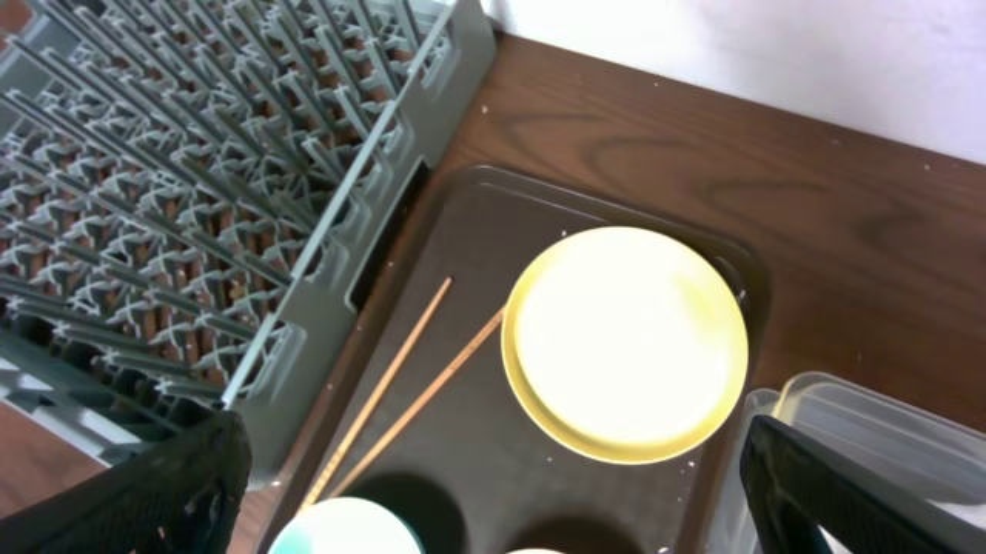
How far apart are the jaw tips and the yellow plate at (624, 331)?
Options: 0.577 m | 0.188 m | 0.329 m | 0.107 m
0.329 m
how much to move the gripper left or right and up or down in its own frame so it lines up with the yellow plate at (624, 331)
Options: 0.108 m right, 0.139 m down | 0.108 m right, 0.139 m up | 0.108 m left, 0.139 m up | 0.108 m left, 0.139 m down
0.108 m right, 0.139 m down
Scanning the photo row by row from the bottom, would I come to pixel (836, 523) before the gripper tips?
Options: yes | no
yes
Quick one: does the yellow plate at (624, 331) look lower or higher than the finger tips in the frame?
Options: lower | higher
higher
